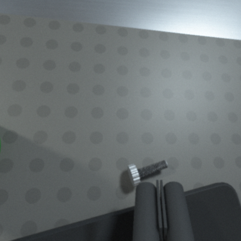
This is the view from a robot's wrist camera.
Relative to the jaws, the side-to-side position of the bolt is 0.008m to the left.
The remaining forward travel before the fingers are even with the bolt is 0.021m.
